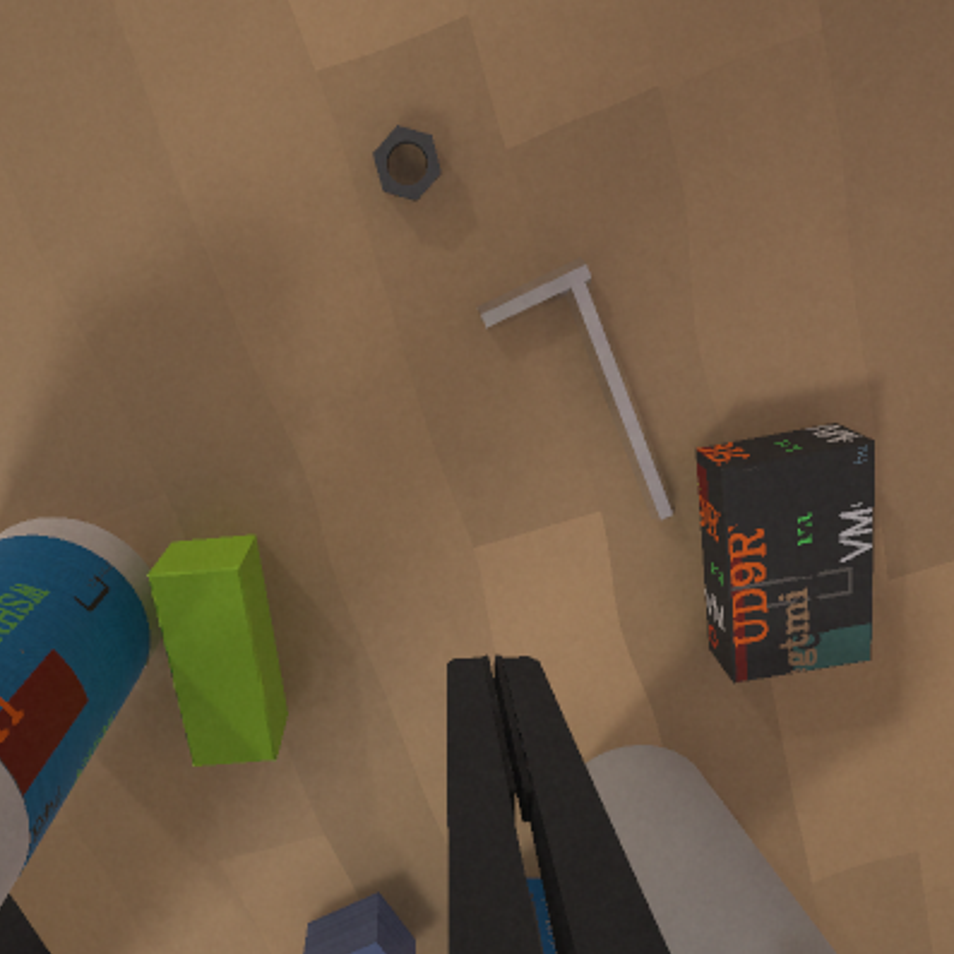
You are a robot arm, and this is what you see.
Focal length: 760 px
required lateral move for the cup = right
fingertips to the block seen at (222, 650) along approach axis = 11.8 cm
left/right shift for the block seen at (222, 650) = left by 6.5 cm
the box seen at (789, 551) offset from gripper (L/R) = right by 10.2 cm
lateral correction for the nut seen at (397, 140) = left by 1.1 cm
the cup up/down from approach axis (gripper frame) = down by 11.3 cm
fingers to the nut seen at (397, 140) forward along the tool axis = 13.6 cm
